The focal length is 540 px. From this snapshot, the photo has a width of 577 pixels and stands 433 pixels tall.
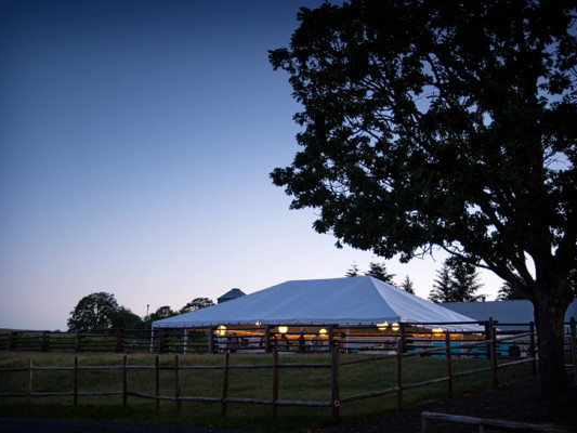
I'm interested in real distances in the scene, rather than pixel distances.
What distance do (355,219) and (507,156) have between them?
3.46m

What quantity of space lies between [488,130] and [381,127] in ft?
9.01

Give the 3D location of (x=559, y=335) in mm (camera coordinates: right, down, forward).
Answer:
(5999, 2628, 12145)

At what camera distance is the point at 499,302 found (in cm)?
4749

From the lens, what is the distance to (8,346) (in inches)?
1317

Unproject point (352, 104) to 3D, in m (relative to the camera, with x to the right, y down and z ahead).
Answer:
(1.49, -2.61, 12.66)

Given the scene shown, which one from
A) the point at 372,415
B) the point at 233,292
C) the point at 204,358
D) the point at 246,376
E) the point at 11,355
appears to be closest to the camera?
the point at 372,415

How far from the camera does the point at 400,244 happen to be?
12235mm

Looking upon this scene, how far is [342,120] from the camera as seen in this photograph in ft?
42.3

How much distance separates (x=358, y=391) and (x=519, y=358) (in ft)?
21.0

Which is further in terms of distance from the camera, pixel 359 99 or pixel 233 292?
pixel 233 292

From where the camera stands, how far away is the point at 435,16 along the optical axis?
12040 mm

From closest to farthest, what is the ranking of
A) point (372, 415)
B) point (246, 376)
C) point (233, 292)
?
point (372, 415), point (246, 376), point (233, 292)

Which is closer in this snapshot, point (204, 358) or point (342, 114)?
point (342, 114)

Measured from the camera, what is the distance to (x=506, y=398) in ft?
41.0

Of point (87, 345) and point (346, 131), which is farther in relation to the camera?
point (87, 345)

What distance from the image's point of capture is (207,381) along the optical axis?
18.6m

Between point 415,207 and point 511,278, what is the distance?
3221 mm

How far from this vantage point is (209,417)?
12005 millimetres

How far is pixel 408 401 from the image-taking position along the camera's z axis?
13.0 meters

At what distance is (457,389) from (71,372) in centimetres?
1596

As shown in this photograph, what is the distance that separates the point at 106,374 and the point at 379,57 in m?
16.4

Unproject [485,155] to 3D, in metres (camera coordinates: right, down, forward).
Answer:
(4.02, -1.25, 11.16)
